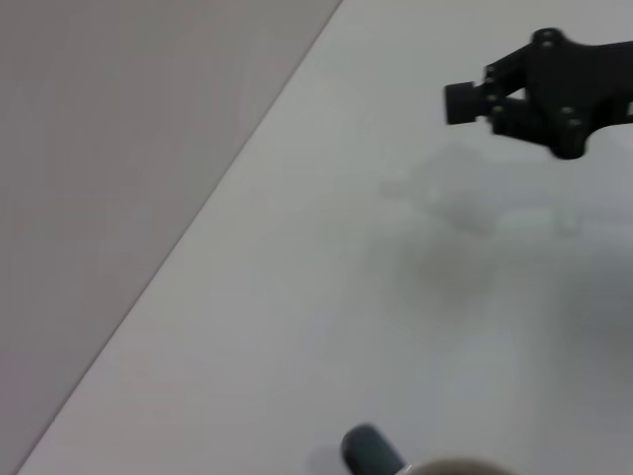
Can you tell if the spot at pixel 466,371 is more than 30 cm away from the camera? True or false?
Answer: true
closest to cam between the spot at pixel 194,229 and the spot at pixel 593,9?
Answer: the spot at pixel 194,229
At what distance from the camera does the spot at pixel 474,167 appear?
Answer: 52.5 cm
